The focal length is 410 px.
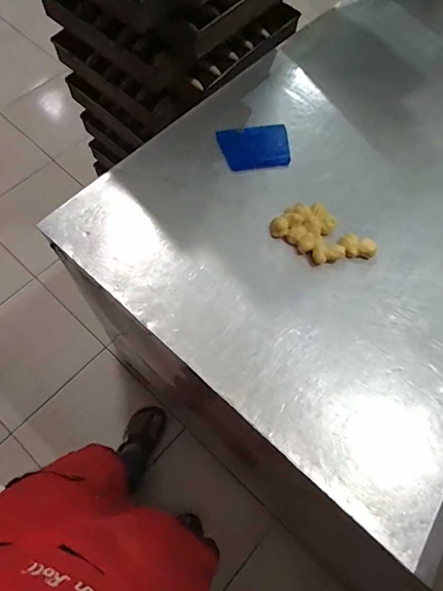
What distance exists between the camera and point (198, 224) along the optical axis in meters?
0.687

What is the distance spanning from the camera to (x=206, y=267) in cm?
65.0

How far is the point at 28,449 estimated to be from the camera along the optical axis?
1282 millimetres

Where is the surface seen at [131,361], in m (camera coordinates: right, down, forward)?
(-0.308, 0.226, 1.409)

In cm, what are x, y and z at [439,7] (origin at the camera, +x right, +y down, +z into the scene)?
(47.4, -62.7, 89.2)

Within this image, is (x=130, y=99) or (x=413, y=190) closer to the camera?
(x=413, y=190)

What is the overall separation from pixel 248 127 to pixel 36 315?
42.27 inches

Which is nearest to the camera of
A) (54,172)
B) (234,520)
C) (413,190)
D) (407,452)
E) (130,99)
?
(407,452)

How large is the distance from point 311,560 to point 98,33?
144.3 centimetres

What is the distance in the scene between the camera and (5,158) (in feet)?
6.128

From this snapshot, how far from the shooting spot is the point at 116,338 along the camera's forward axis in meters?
1.420

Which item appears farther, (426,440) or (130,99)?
(130,99)

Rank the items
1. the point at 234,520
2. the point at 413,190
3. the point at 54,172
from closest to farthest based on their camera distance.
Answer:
the point at 413,190, the point at 234,520, the point at 54,172

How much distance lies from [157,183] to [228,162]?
0.133m

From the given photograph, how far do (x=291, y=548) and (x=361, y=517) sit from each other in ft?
2.616

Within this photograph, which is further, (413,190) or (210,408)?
(210,408)

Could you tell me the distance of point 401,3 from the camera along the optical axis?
90.0cm

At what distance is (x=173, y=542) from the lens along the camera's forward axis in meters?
0.738

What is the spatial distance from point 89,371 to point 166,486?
0.452 m

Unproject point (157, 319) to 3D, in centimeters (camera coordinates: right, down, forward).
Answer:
(-9.5, 3.5, 61.4)

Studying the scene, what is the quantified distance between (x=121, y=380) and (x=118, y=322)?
0.660 ft

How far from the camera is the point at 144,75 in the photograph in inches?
36.58

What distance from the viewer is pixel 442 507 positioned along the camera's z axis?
0.534 m
